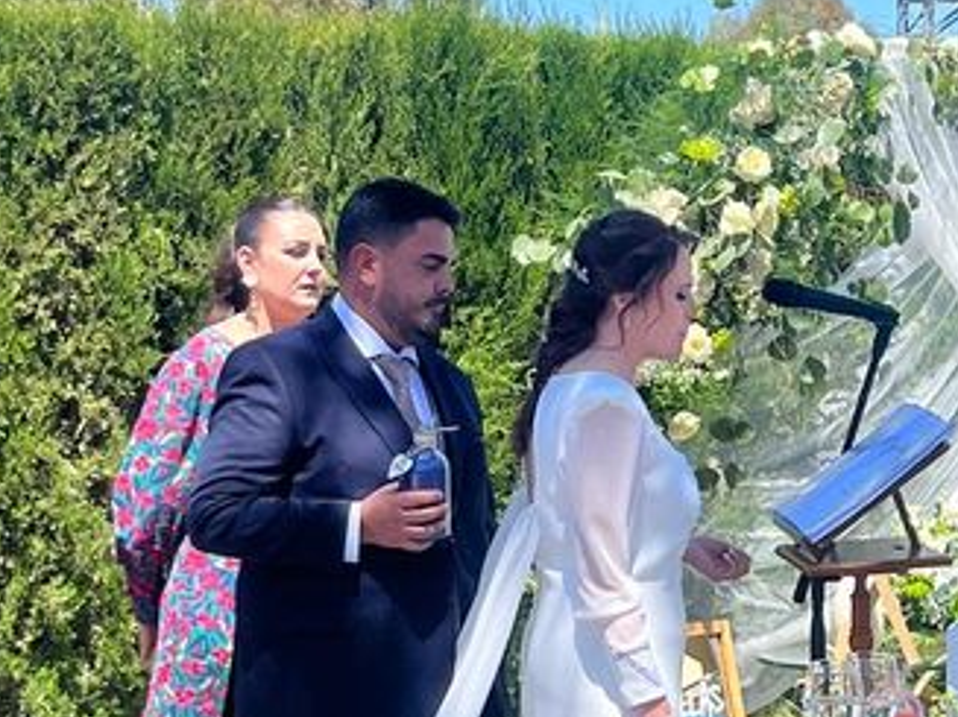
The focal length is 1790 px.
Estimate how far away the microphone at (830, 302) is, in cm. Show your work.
Edge pixels: (762, 288), (897, 322)
Actual span across the view: about 26.3 cm
Span in pixels = sqrt((897 - 762)^2 + (322 - 288)^2) = 139 px
Distance = focal length * actual span / span in pixels = 1790 * 26.3 / 139 = 338.7 cm
